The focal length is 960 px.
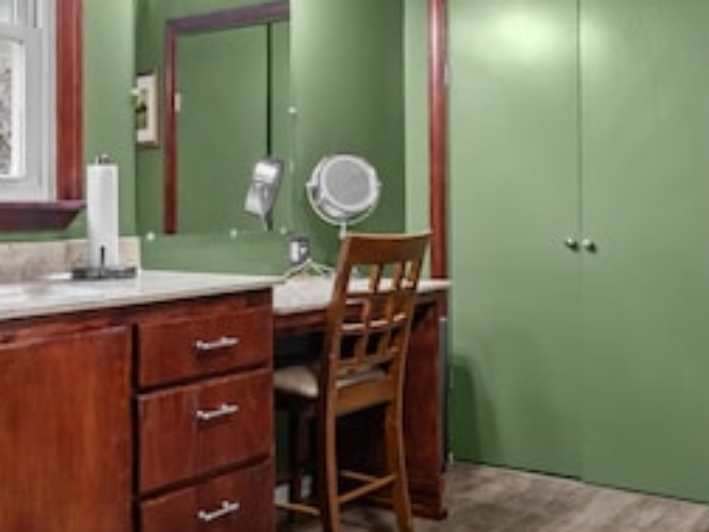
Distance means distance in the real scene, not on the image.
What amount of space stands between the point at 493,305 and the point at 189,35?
1.70 m

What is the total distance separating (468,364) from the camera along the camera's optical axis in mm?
4097

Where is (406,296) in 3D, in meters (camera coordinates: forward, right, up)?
(2.98, 0.16, -0.09)

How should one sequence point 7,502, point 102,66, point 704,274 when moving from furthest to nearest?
point 704,274, point 102,66, point 7,502

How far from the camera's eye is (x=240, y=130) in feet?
11.0

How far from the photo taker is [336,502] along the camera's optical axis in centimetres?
280

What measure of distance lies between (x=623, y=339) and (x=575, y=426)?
0.41 metres

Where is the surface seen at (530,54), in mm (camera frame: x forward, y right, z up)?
(3833, 717, 858)

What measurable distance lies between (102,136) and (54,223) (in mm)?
309

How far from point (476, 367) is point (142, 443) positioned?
2105mm

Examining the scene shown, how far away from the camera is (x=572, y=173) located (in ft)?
12.3

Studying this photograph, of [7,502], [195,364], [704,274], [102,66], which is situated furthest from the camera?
[704,274]

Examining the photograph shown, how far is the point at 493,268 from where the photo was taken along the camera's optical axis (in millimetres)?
3996

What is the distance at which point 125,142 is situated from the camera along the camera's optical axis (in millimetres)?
2924

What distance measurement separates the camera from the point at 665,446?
3.62m

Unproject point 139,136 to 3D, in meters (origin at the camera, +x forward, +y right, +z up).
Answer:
(2.96, -0.66, 0.40)

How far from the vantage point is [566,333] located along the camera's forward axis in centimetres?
382

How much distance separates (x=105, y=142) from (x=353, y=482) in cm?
149

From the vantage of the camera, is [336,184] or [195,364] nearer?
[195,364]

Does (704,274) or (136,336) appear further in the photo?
(704,274)

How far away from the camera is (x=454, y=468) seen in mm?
4056

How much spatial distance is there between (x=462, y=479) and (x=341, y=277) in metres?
1.56

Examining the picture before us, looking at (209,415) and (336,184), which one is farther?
(336,184)
